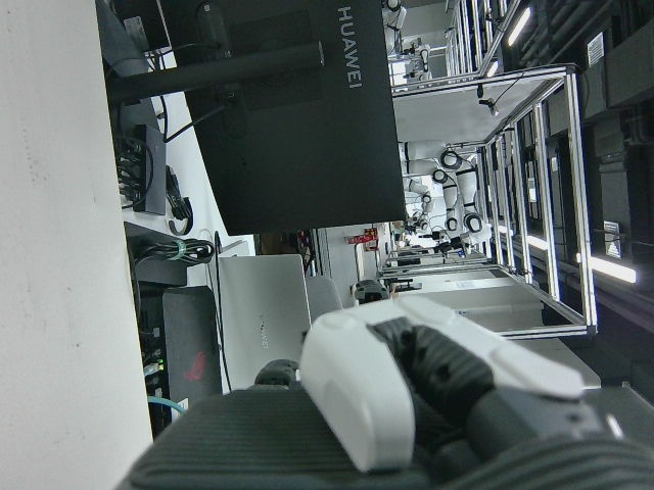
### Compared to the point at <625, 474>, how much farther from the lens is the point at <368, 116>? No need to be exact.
66 cm

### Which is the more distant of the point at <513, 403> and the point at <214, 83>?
the point at <214, 83>

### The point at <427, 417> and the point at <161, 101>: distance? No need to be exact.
88 cm

